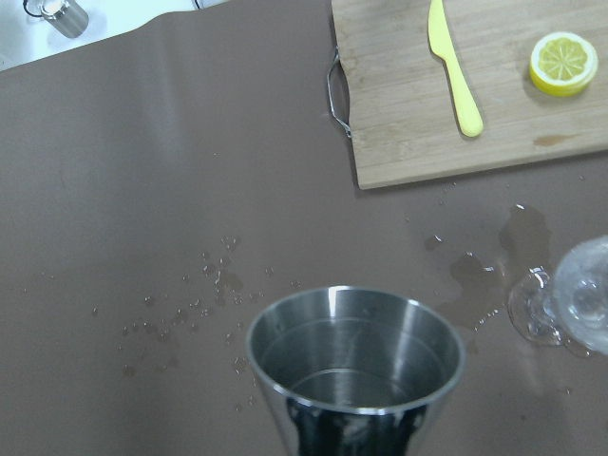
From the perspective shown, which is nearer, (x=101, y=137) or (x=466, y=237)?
(x=466, y=237)

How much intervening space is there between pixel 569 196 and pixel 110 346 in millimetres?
529

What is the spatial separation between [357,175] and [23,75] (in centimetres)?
52.0

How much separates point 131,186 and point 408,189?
342 mm

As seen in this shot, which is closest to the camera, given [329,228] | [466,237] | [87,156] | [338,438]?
[338,438]

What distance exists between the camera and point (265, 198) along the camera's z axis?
0.52m

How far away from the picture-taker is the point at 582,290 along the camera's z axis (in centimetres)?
28.3

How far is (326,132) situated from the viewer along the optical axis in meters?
0.52

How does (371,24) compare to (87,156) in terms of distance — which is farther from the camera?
(87,156)

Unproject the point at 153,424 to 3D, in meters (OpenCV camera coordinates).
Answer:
(-0.166, 0.213, 0.485)

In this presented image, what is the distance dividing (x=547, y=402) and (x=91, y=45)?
0.71m

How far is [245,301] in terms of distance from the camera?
0.49 metres

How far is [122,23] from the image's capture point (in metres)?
0.76

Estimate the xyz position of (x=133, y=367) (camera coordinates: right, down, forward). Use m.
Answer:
(-0.196, 0.156, 0.505)

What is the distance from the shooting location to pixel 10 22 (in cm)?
81.6

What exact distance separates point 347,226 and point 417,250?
0.08m

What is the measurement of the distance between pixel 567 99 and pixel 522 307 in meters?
0.22

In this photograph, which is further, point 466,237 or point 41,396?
point 41,396

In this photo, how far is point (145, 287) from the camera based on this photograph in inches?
20.64

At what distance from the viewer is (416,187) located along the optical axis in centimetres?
48.2

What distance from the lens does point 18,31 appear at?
0.81 metres

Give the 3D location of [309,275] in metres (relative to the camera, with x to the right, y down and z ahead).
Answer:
(0.005, 0.050, 0.486)

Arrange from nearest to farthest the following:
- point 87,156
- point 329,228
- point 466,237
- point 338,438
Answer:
point 338,438 → point 466,237 → point 329,228 → point 87,156
